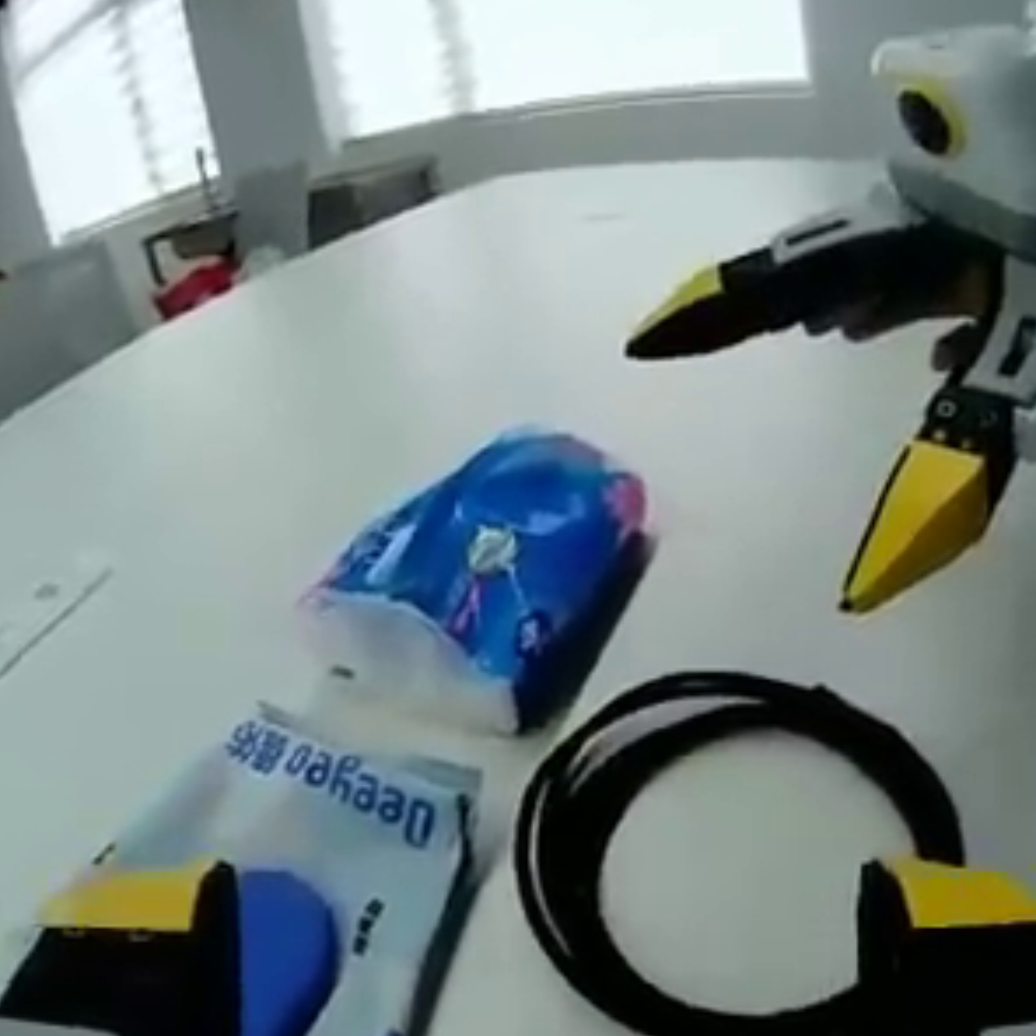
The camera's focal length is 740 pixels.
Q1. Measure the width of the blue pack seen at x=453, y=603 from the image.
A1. about 81 millimetres

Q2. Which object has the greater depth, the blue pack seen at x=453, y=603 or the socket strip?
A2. the socket strip

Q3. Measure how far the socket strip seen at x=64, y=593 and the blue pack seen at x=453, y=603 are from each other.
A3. about 300 millimetres

